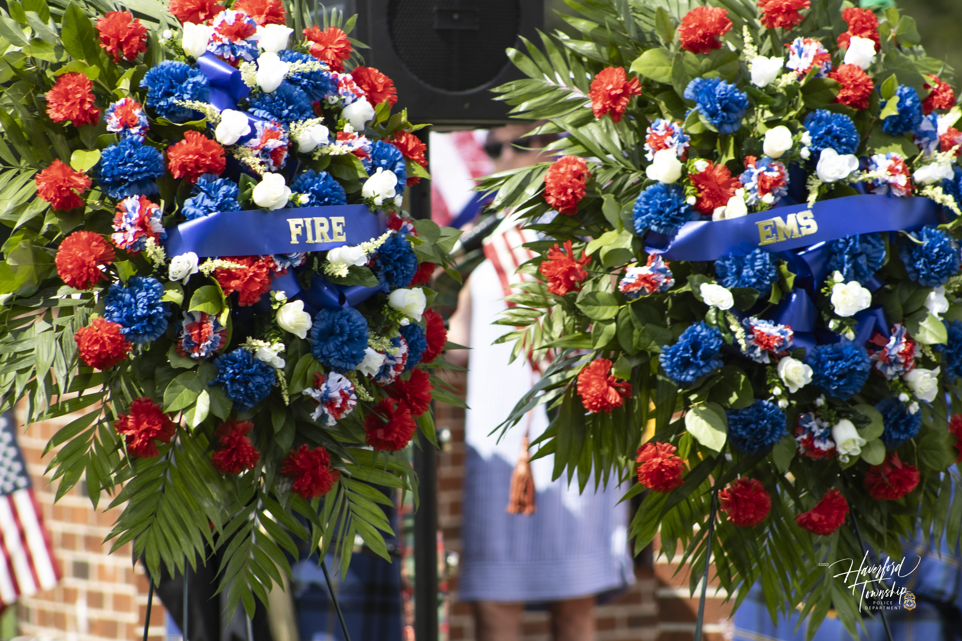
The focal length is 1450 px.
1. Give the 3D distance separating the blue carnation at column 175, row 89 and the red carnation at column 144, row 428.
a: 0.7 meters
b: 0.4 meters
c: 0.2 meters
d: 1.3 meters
b
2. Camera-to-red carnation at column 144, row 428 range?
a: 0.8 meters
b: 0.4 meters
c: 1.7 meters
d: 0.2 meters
c
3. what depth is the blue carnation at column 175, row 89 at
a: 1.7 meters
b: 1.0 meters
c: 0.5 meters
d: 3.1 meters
a
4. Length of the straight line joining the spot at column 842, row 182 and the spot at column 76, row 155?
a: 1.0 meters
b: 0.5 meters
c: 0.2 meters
a
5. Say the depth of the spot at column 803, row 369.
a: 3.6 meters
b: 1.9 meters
b
